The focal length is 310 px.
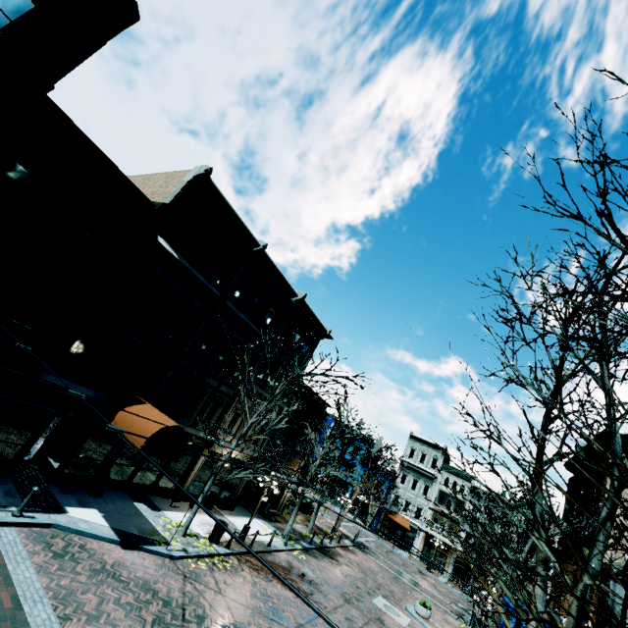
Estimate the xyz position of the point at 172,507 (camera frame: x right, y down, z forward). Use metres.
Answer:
(-7.35, 10.05, 16.28)

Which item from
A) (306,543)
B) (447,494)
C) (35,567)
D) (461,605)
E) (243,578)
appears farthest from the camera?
(447,494)

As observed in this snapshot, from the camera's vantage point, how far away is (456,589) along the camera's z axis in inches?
1368

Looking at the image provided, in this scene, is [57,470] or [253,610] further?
[57,470]

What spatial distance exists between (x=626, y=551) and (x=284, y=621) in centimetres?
1549

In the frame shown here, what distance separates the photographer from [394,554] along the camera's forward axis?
3588 centimetres

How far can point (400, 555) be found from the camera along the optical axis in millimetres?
36812

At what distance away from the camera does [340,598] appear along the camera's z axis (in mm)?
16766

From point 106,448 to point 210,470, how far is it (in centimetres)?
684

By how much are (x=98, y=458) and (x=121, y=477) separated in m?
1.85

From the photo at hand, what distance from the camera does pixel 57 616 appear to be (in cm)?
744

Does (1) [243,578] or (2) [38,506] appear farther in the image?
(1) [243,578]

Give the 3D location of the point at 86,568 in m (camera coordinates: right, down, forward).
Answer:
(-6.78, 7.60, 9.38)

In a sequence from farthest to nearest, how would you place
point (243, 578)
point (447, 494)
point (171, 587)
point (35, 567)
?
point (447, 494), point (243, 578), point (171, 587), point (35, 567)

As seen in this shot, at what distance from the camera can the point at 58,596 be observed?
7984 millimetres

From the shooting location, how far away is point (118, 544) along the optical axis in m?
11.2

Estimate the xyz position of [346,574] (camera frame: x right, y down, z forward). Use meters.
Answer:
(2.19, 17.37, 20.94)

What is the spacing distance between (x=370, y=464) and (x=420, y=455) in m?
19.2

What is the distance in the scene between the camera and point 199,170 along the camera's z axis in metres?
14.6

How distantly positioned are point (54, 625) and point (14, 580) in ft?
5.45

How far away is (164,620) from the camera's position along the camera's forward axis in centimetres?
902

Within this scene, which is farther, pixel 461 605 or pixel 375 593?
pixel 461 605

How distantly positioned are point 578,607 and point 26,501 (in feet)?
50.9
